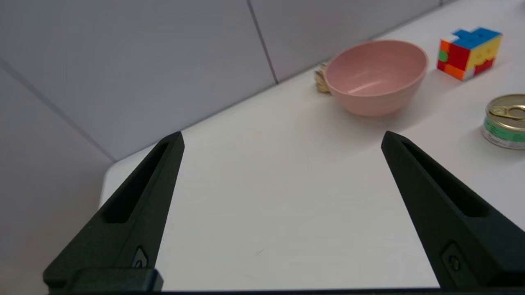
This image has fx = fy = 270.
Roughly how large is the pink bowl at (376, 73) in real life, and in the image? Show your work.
True size: about 14.5 cm
Opposite edges: (331, 93), (427, 61)
Size in pixels = sqrt((427 - 331)^2 + (93 - 61)^2) = 101 px
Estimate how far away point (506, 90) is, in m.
0.39
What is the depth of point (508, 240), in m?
0.07
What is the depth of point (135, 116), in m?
0.53
